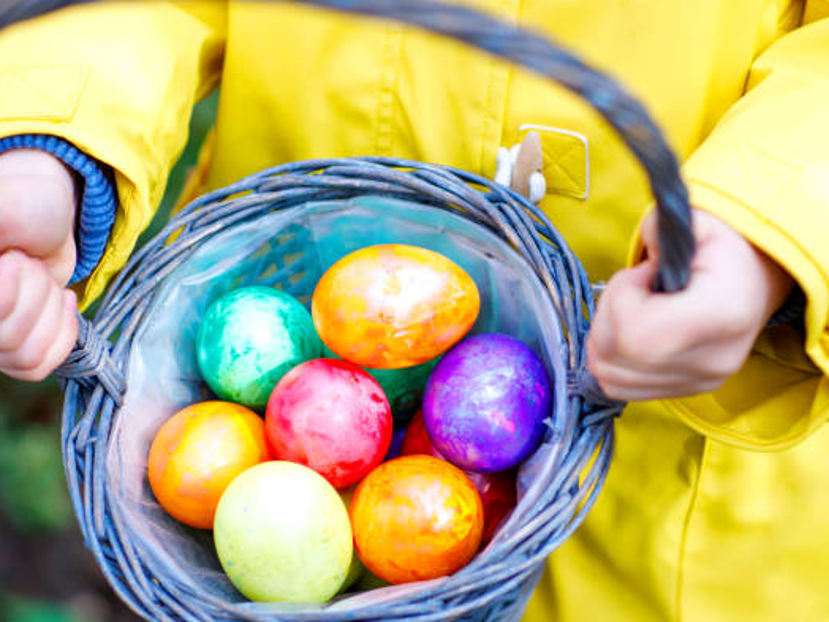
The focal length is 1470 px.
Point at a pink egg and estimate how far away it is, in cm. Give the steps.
Location: (329, 420)
Edges: (276, 386), (385, 455)
Size in pixels = √((385 − 276)² + (455 − 386)²) = 129 px
Real size ≈ 4.5 cm
Distance = focal length × real size / size in pixels = 1470 × 4.5 / 129 = 51.3 cm
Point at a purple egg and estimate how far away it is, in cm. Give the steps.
Location: (488, 402)
Edges: (465, 469), (510, 336)
Size in pixels = √((510 − 465)² + (469 − 336)²) = 140 px
Real size ≈ 4.8 cm
Distance = focal length × real size / size in pixels = 1470 × 4.8 / 140 = 50.4 cm
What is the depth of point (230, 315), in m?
0.524
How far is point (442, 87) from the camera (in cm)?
49.6
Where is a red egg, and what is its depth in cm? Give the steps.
Location: (483, 483)
Edges: (408, 426), (510, 512)
Size in pixels = √((510 − 408)² + (512 − 426)²) = 133 px
Real size ≈ 4.7 cm
Distance = focal length × real size / size in pixels = 1470 × 4.7 / 133 = 51.9 cm
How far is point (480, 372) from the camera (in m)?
0.502
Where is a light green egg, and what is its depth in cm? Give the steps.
Location: (283, 534)
Edges: (239, 474), (329, 597)
Size in pixels = √((329 − 239)² + (597 − 474)²) = 152 px
Real size ≈ 5.1 cm
Distance = focal length × real size / size in pixels = 1470 × 5.1 / 152 = 49.3 cm
